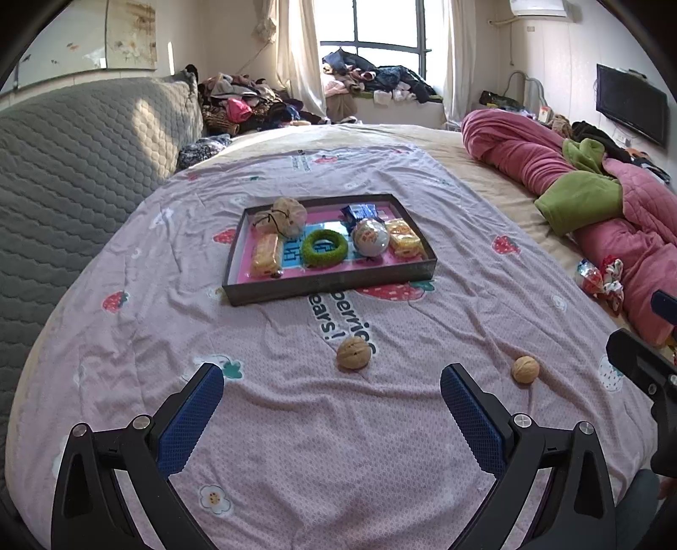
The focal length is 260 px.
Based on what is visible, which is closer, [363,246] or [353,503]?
[353,503]

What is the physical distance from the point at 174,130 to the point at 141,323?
3.865 feet

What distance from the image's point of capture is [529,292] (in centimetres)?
31.7

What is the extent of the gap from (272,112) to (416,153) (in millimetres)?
1302

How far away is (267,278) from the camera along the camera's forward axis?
1.206 feet

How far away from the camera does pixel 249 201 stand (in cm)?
55.6

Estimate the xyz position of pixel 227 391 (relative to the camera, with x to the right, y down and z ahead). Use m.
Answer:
(-0.110, 0.105, 0.239)

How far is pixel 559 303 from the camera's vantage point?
0.29 metres

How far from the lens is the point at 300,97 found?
1900mm

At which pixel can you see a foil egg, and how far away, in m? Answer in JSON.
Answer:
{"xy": [370, 238], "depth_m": 0.366}

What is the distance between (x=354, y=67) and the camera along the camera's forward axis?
2.10 metres

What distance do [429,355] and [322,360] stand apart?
0.11m

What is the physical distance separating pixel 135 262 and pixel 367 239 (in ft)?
1.49

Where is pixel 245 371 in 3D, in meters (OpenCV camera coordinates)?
(-0.096, 0.087, 0.261)

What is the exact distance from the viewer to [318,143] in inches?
40.31

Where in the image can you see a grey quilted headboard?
(75, 169)

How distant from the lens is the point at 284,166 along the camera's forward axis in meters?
0.73

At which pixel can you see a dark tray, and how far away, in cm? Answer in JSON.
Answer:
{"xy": [330, 284], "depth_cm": 34.9}

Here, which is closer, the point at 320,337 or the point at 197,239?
the point at 320,337

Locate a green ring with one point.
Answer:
(325, 247)
